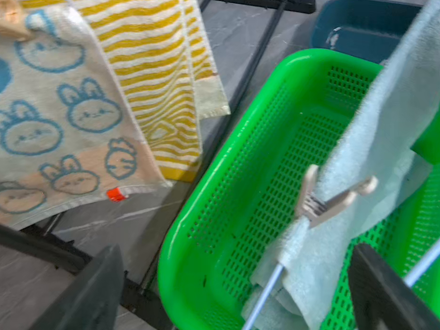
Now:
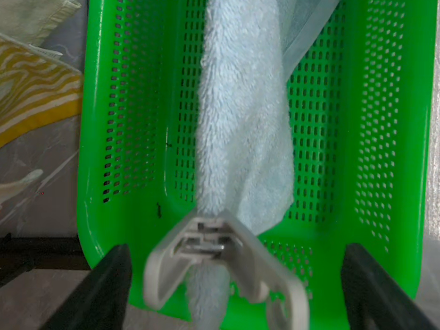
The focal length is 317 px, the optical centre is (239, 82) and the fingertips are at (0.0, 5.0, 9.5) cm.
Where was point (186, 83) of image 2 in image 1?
[267, 198]
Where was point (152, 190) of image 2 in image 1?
[207, 261]
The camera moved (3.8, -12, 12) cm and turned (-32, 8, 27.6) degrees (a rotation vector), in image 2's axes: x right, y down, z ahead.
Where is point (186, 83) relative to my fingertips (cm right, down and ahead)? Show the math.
Match in image 1: (267, 198)
Lens distortion: small, but non-square pixels can throw off triangulation
Estimated depth ~ 34.8 cm
Right of the camera = (x - centre x) * depth / focal length = (186 - 239) * 34.8 / 317 = -5.8 cm
Down from the camera = (y - centre y) * depth / focal length = (83 - 82) * 34.8 / 317 = 0.1 cm
From the fingertips = (right, down, depth) - fingertips = (-5.8, 0.1, 34.8) - (0.0, 5.0, 9.5) = (-5.8, -4.9, 25.3) cm
Is that point where the fingertips would close? no
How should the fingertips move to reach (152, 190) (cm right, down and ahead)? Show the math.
Match in image 1: (207, 261)
Lens distortion: small
Corrected for the turn = (207, 261) rotated by (32, -8, -27.6) degrees = (206, 79)
Disparity in y = 79 - 190 = -111 px
Pixels from centre = 79 - 82 = -3 px
Depth = (focal length * move down - pixels from centre * move ahead) / disparity = (317 * (-12) - (-3) * 12) / (-111) = (-3804 - (-36)) / (-111) = -3768 / (-111) = 33.9 cm
Right of the camera ~ -9.3 cm
Down from the camera ~ 10.7 cm
From the fingertips = (right, down, depth) - fingertips = (-9.3, 10.7, 33.9) - (0.0, 5.0, 9.5) = (-9.3, 5.7, 24.4) cm
Is that point where the fingertips would close? no
